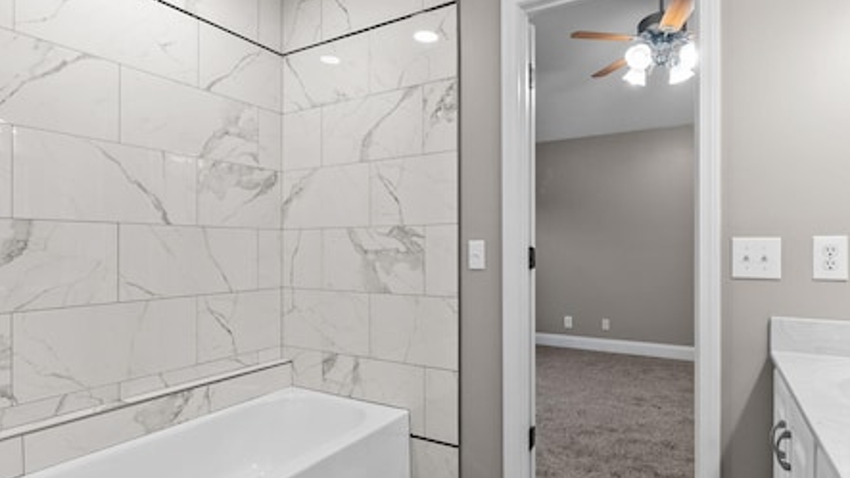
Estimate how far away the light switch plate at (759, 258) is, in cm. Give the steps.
Edge pixels: (731, 258), (781, 258)
Actual span ≈ 16.4 cm
Apparent span = 781 - 731 = 50 px
Focal length ≈ 490 px
Depth = focal length × actual span / apparent span = 490 × 16.4 / 50 = 160.7 cm
